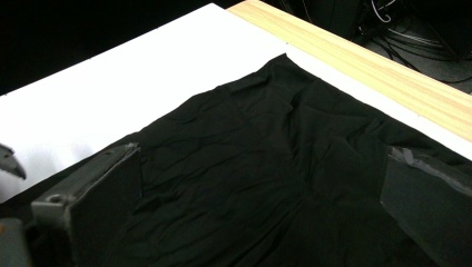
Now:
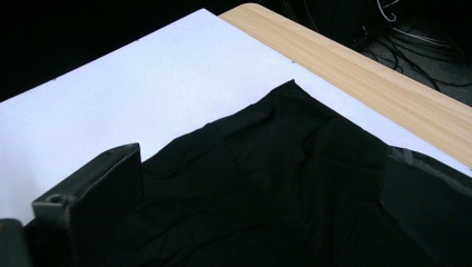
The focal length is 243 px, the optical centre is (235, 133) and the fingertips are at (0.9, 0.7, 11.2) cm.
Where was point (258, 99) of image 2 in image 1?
[258, 69]
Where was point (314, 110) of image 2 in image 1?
[301, 76]
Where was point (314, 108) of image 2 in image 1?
[301, 74]
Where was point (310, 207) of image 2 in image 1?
[295, 139]
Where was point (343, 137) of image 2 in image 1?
[322, 94]
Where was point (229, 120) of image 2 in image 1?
[235, 83]
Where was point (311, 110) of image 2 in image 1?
[298, 76]
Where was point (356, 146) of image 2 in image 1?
[332, 99]
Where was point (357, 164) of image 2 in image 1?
[332, 112]
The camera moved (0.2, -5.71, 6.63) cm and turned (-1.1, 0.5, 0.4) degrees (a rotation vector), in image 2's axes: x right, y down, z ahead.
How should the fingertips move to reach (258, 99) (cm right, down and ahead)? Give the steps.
Same point in image 1: (258, 69)
Lens distortion: small
Without the rotation = (258, 69) rotated by (1.1, -0.5, -0.4) degrees = (256, 64)
Disparity in y = 64 − 99 = -35 px
Pixels from centre = 64 − 133 = -69 px
Depth = (focal length × move down − pixels from centre × move ahead) ÷ disparity = (243 × (-5.71) − (-69) × 6.63) ÷ (-35) = (-1387.53 − (-457.47)) ÷ (-35) = -930.06 ÷ (-35) = 26.6 cm
Right of the camera = (x − centre x) × depth ÷ focal length = (258 − 235) × 26.6 ÷ 243 = 2.5 cm
Down from the camera = (y − centre y) × depth ÷ focal length = (99 − 133) × 26.6 ÷ 243 = -3.7 cm
From the fingertips = (right, down, depth) − fingertips = (2.5, -3.7, 26.6) − (0.9, 0.7, 11.2) = (1.6, -4.4, 15.4) cm
Between the fingers? no
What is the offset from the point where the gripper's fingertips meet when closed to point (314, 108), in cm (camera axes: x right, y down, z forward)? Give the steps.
Same point in image 1: (301, 74)
Lens distortion: small
Without the rotation = (301, 74) rotated by (1.1, -0.5, -0.4) degrees = (299, 69)
Disparity in y = 69 − 108 = -39 px
Pixels from centre = 69 − 133 = -64 px
Depth = (focal length × move down − pixels from centre × move ahead) ÷ disparity = (243 × (-5.71) − (-64) × 6.63) ÷ (-39) = (-1387.53 − (-424.32)) ÷ (-39) = -963.21 ÷ (-39) = 24.7 cm
Right of the camera = (x − centre x) × depth ÷ focal length = (314 − 235) × 24.7 ÷ 243 = 8.0 cm
Down from the camera = (y − centre y) × depth ÷ focal length = (108 − 133) × 24.7 ÷ 243 = -2.5 cm
From the fingertips = (right, down, depth) − fingertips = (8.0, -2.5, 24.7) − (0.9, 0.7, 11.2) = (7.1, -3.2, 13.5) cm
Between the fingers? no
